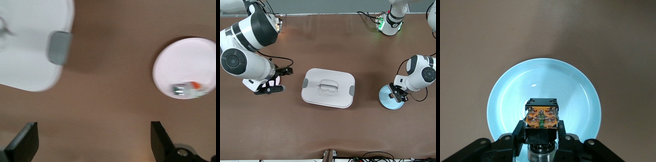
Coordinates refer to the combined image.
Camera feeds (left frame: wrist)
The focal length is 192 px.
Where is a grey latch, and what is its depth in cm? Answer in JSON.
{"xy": [59, 47], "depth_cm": 34.3}
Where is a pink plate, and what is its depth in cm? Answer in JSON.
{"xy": [190, 65], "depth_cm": 51.6}
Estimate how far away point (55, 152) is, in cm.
67.7
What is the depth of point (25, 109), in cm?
60.6
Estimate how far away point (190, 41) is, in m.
0.486
